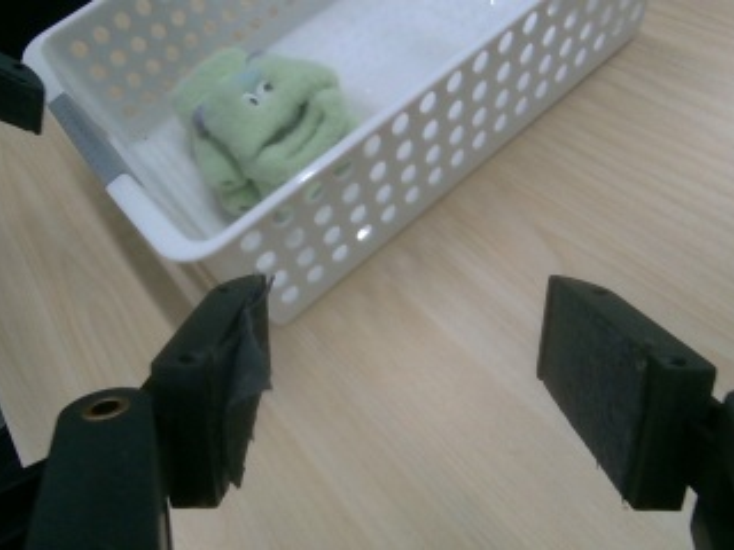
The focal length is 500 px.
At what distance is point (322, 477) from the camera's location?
20.5 cm

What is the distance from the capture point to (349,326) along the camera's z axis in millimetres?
236

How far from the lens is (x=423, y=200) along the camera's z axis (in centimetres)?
24.7

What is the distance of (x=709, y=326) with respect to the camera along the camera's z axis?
0.661 feet

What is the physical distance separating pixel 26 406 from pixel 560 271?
0.902ft

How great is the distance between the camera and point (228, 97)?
0.256 m

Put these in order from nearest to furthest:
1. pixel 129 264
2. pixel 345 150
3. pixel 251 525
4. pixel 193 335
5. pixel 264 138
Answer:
pixel 193 335 → pixel 345 150 → pixel 251 525 → pixel 264 138 → pixel 129 264

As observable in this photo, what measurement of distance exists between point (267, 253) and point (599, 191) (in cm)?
16.3

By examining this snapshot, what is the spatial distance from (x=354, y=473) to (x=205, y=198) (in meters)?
0.184

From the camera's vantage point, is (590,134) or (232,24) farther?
(232,24)

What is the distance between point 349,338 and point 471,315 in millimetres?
57

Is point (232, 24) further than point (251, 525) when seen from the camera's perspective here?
Yes

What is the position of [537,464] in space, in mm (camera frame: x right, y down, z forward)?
(65, 72, 190)

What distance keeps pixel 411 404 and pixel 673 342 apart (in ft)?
0.487

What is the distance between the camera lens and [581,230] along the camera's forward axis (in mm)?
235

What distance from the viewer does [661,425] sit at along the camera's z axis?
69 millimetres

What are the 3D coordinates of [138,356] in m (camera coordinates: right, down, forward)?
(-0.118, 0.042, 0.254)

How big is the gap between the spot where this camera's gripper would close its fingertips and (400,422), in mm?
112

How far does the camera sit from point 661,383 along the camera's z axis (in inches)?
2.66

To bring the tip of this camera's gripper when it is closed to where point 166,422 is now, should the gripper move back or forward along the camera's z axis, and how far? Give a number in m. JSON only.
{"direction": "back", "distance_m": 0.045}

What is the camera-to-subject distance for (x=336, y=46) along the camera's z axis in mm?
343

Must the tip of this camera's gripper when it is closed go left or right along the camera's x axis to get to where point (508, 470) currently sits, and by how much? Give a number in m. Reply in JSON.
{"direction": "right", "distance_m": 0.047}

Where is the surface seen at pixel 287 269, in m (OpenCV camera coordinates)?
(-0.033, -0.002, 0.210)

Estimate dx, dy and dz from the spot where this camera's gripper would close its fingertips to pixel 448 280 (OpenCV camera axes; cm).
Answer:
(3.1, -0.4, 12.4)

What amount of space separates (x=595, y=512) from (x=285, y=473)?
12.0 cm

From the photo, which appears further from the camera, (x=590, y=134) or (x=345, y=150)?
(x=590, y=134)

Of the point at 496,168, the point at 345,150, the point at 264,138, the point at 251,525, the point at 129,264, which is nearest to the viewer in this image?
the point at 345,150
